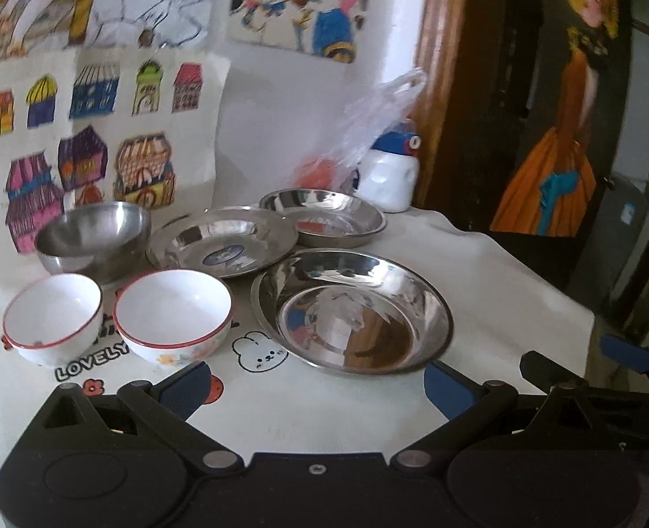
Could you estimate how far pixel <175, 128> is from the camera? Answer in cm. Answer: Approximately 35.4 cm.
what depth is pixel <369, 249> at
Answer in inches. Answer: Approximately 16.0 in.
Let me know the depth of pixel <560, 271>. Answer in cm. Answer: Approximately 115.4 cm.
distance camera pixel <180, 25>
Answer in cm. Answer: Approximately 28.4 cm.
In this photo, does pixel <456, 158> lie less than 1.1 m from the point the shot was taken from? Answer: Yes.
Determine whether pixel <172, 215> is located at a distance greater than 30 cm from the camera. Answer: Yes.
